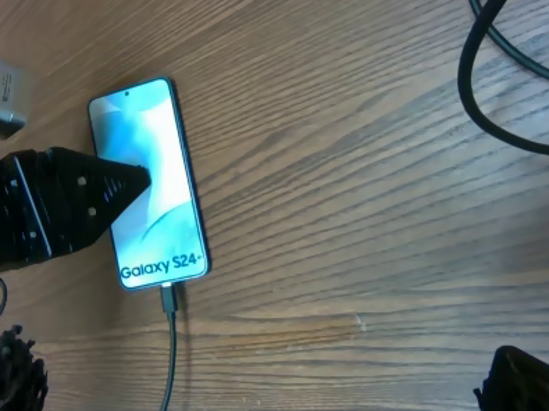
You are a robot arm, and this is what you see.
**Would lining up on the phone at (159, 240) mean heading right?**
No

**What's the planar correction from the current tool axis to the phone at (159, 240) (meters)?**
Left: 0.092 meters, then down: 0.108 meters

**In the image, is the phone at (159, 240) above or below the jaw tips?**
Above

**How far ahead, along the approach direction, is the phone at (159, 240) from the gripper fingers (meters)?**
Roughly 0.246 meters

